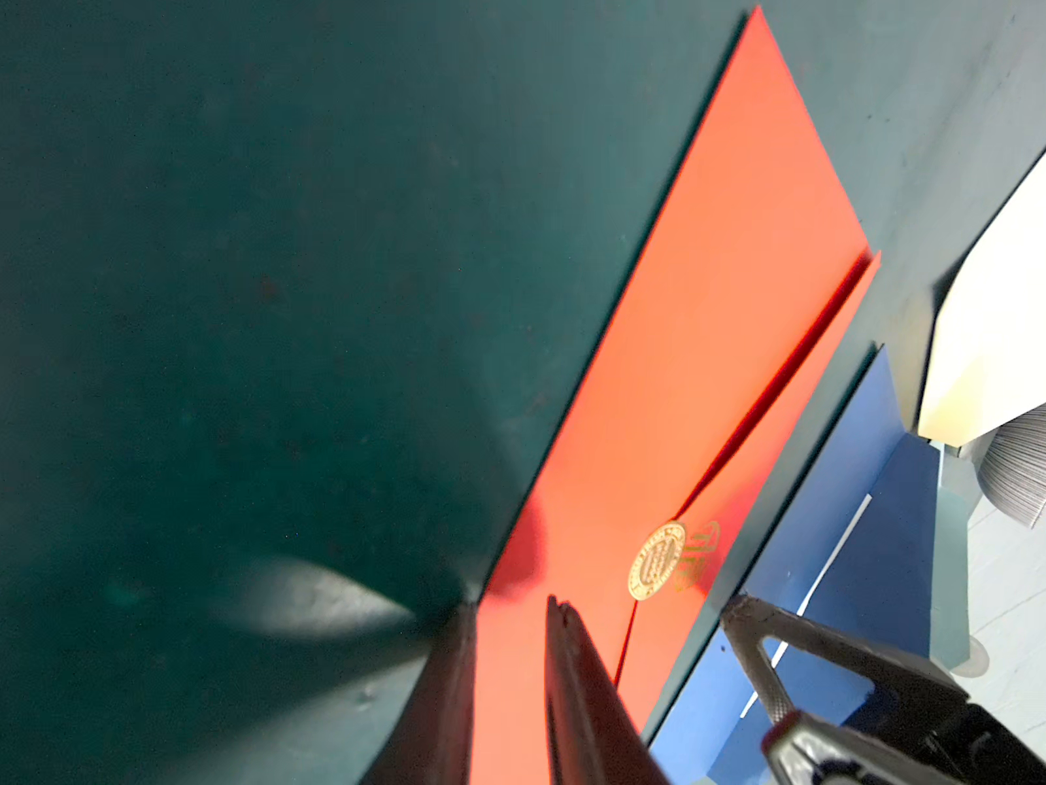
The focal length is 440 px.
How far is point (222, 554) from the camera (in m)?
0.062
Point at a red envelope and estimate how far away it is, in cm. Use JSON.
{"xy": [754, 271], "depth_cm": 11.3}
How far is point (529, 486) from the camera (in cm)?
9.3
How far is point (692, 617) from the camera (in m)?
0.166
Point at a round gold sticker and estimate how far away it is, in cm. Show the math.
Pixel: (654, 565)
Endpoints: (636, 599), (677, 522)
Span in pixels = √((677 − 636)² + (599 − 522)²) = 87 px
Physical span ≈ 2.5 cm
Depth = focal length × physical span / span in pixels = 440 × 2.5 / 87 = 12.6 cm
